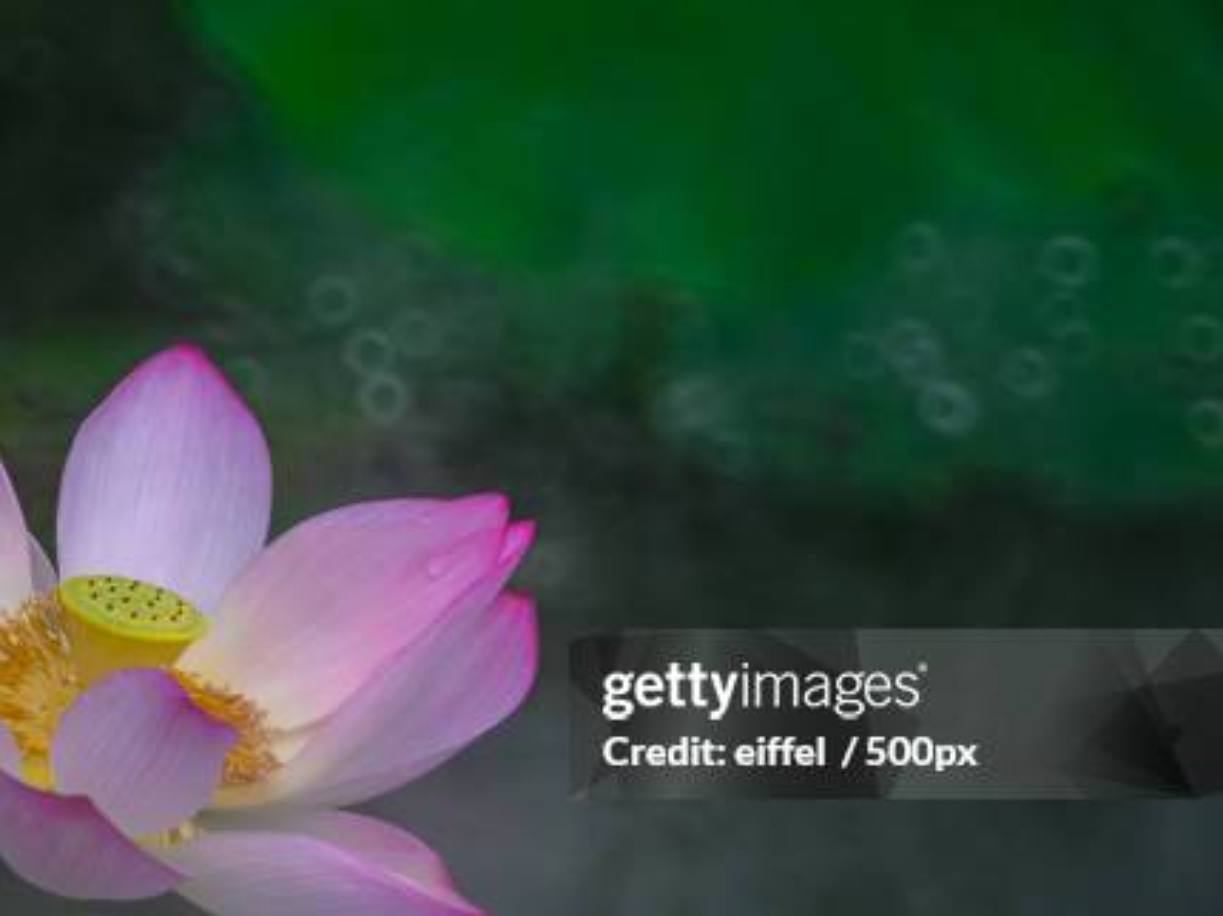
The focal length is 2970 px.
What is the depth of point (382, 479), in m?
0.93
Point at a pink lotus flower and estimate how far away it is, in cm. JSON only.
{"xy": [140, 647], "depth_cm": 70.7}
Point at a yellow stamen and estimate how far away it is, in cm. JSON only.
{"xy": [92, 650], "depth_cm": 71.3}
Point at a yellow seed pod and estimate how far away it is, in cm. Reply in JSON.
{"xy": [126, 624], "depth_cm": 70.9}
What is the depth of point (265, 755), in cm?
72.2
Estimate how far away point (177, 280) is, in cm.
92.8
